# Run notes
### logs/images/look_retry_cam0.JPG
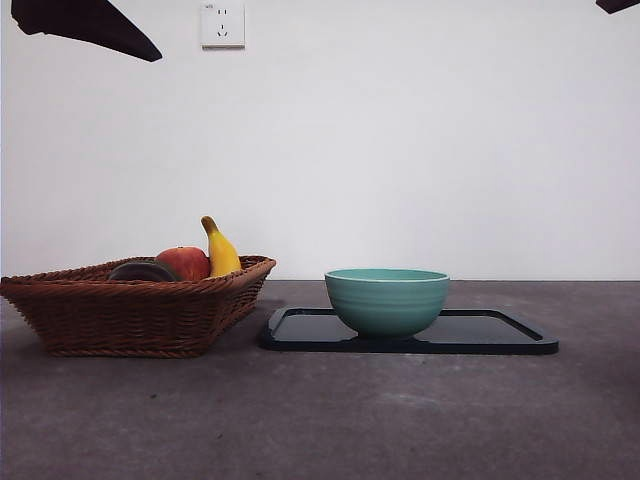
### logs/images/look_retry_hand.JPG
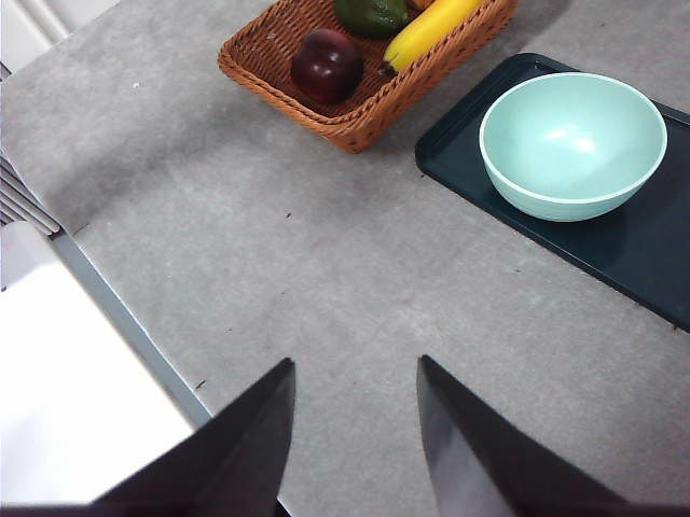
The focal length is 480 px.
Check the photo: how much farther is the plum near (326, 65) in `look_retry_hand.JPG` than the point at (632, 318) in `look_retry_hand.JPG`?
11.1 cm.
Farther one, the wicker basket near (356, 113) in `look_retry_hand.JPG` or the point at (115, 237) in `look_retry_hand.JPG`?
The point at (115, 237) in `look_retry_hand.JPG`.
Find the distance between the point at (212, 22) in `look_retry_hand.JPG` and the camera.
60.5 cm.
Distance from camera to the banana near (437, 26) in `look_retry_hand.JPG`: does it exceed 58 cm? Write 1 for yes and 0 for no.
0
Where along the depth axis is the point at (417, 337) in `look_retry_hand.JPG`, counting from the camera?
34.3 cm.
